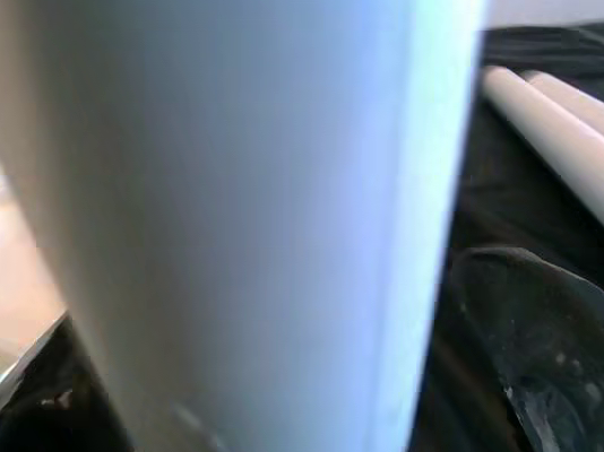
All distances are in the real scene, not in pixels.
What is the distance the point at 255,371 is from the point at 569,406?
48 mm

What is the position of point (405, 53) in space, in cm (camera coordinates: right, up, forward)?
(2.1, 3.5, 9.2)

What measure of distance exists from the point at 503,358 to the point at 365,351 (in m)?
0.025

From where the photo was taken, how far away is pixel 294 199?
4.6 centimetres

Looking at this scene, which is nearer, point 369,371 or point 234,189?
point 234,189

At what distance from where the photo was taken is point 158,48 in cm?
3.6

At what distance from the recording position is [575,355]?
69 mm

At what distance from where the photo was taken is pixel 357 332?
73mm

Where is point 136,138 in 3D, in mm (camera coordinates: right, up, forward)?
(-15, 8, 40)

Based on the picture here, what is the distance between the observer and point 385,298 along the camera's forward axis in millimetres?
86

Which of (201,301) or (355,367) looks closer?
(201,301)

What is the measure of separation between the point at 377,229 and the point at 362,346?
0.021 meters

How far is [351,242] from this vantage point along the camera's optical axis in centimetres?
6.4

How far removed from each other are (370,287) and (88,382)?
0.047m

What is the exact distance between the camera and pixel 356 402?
65 millimetres

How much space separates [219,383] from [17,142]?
0.034 metres

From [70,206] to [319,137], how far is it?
2.6cm

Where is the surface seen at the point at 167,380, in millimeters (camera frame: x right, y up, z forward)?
(-15, -17, 51)

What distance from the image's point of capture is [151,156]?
1.59 inches

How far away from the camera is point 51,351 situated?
0.059 m

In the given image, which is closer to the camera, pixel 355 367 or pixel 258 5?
pixel 258 5
